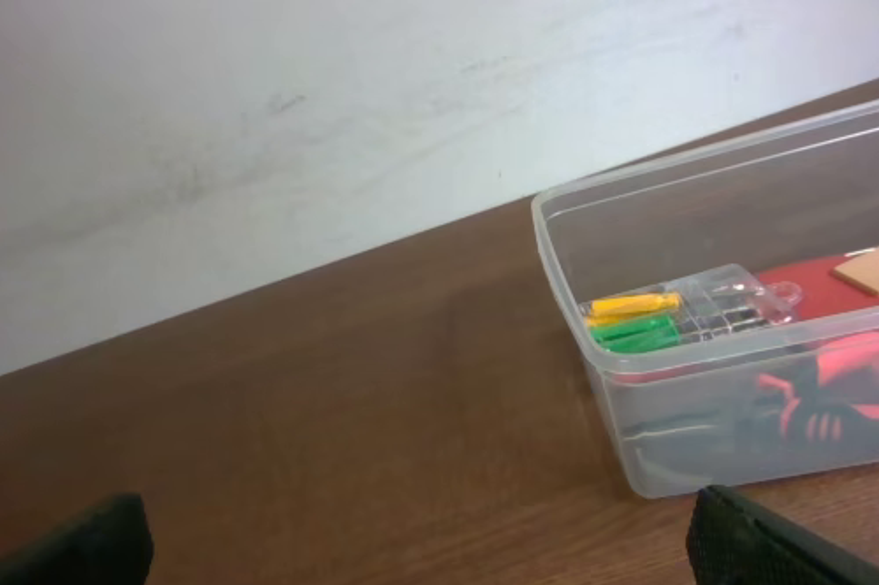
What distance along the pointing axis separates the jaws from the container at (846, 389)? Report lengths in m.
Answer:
0.114 meters
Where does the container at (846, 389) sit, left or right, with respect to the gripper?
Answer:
right
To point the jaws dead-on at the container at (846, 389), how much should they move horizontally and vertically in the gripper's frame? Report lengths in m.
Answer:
0.165 meters right, 0.049 meters down
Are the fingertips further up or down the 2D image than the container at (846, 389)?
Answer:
down
